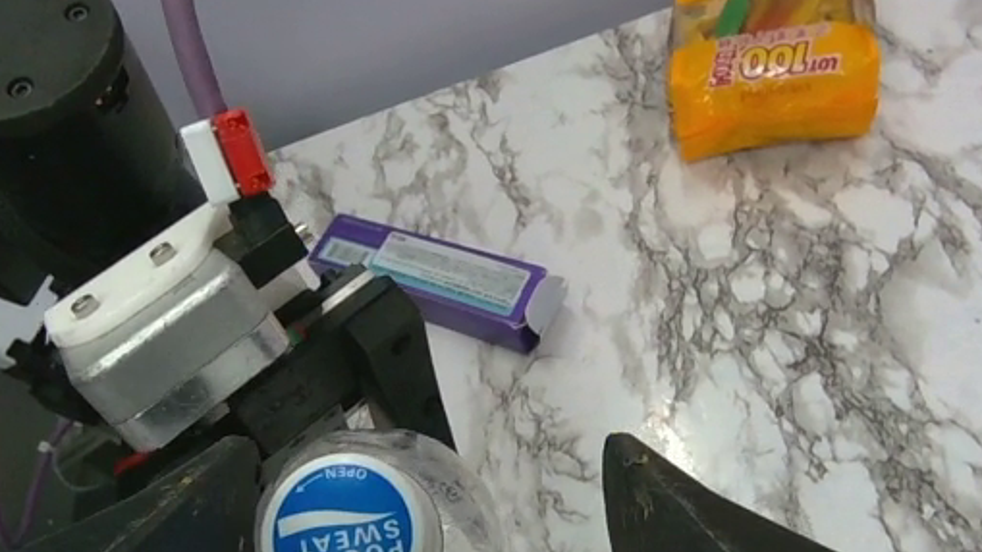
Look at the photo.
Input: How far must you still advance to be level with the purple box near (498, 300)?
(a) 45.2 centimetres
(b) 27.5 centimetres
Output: b
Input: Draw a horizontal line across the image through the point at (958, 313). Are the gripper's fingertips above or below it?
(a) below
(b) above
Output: a
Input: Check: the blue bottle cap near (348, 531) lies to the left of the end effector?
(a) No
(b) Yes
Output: b
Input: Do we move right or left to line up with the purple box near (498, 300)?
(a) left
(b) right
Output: b
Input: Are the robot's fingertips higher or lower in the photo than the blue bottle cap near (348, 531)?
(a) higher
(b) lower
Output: a
